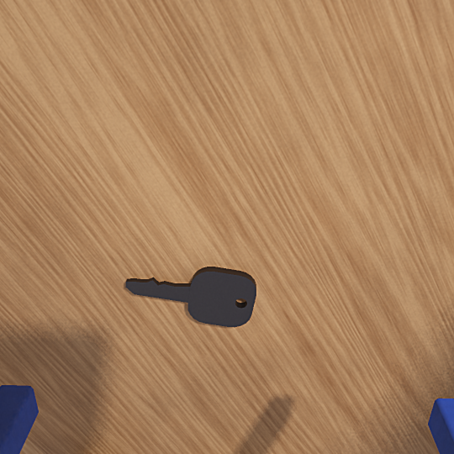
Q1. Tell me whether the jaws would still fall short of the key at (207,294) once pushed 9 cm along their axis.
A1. no

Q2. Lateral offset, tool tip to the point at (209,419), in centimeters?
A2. left: 1.0

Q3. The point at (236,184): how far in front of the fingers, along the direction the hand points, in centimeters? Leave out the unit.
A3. 5.9

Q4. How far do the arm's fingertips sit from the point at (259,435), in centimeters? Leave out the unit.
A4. 10.5

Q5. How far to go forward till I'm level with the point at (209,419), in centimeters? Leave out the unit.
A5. 6.2

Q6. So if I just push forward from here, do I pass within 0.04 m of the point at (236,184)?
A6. yes

